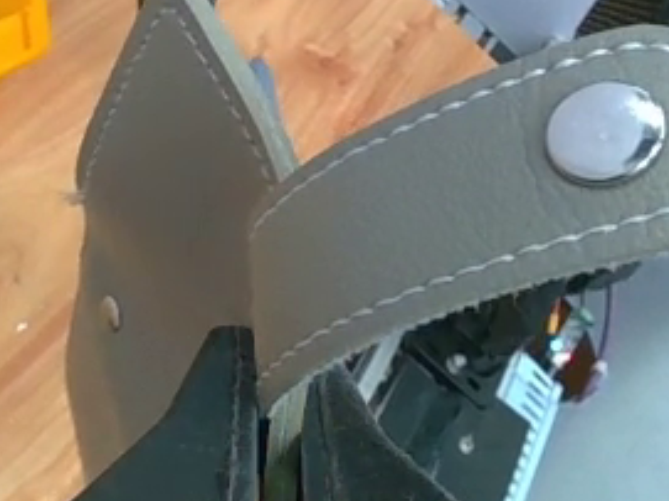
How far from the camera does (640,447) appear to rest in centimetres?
75.6

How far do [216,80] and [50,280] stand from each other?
429mm

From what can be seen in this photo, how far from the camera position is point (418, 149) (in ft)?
0.315

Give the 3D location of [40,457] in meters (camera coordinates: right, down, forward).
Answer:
(-0.138, 0.097, 0.495)

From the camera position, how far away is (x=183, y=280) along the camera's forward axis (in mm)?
143

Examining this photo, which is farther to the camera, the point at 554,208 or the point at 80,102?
the point at 80,102

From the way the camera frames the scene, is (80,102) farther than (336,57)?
No

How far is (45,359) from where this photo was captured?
52.0 centimetres

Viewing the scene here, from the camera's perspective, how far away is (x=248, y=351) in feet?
0.433

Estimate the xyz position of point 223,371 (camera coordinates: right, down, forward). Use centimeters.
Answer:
(-1.3, 1.4, 12.5)

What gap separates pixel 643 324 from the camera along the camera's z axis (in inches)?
32.65

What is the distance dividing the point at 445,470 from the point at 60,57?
33.0cm

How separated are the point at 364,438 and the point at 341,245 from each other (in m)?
0.020

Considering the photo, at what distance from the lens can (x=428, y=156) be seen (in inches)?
3.74

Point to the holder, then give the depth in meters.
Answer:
(161, 218), 0.147 meters

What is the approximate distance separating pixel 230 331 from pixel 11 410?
15.34 inches

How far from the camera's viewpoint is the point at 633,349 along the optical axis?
0.807 m
